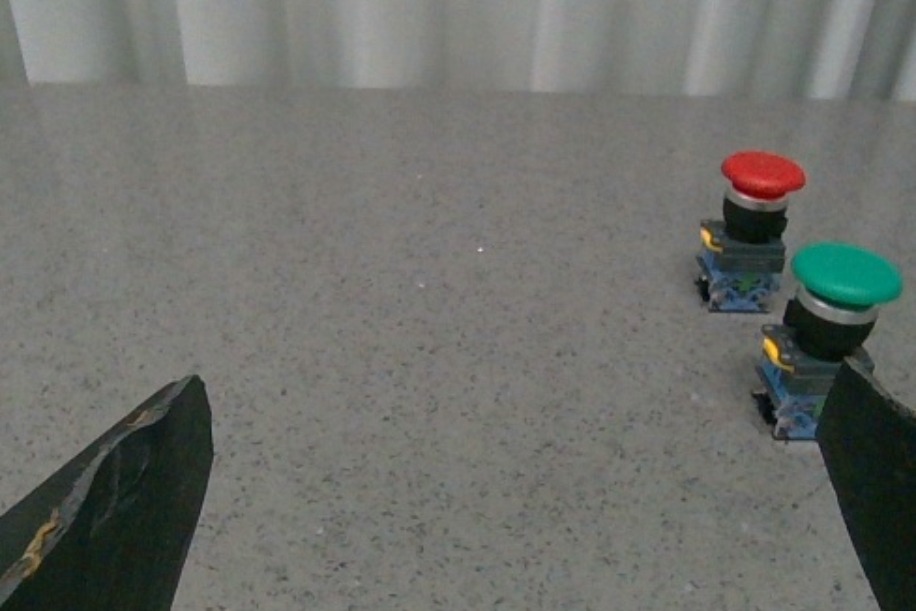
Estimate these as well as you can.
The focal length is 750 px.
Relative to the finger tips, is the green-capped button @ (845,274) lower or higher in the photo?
Higher.
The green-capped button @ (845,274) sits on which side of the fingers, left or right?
right
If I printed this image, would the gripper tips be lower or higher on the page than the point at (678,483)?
Higher.
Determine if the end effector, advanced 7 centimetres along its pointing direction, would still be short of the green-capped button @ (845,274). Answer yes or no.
Yes.
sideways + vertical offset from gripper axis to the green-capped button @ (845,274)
13.9 centimetres right, 8.0 centimetres down.
